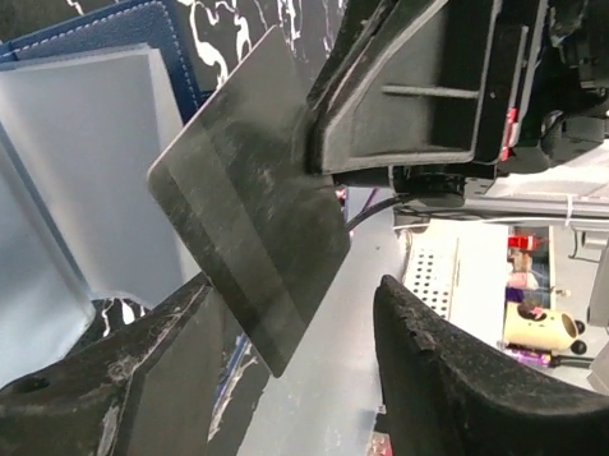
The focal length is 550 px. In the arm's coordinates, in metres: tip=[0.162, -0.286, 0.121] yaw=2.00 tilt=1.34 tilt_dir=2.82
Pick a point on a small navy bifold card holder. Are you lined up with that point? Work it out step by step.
Small navy bifold card holder: at (137, 21)
Going straight down, the gripper lands at: (283, 282)
Error right in the image ≈ 0.026 m (measured parallel to the ground, though from here the point appears left of the landing spot)
Error up in the image ≈ 0.081 m
Image right, in the arm's axes = (cos(yaw), sin(yaw)) = (cos(2.00), sin(2.00)) = (-0.416, 0.909)
Image up, in the arm's axes = (-sin(yaw), cos(yaw)) = (-0.909, -0.416)
Move = error right * image right + error up * image up = 0.026 * (-0.416, 0.909) + 0.081 * (-0.909, -0.416) = (-0.084, -0.010) m
Goal = tip + move = (0.162, -0.286) + (-0.084, -0.010) = (0.078, -0.296) m
Length of the move = sqrt((-0.084)^2 + (-0.010)^2) = 0.085 m
Lined up (within 0.02 m)? 0.085 >= 0.02, so no
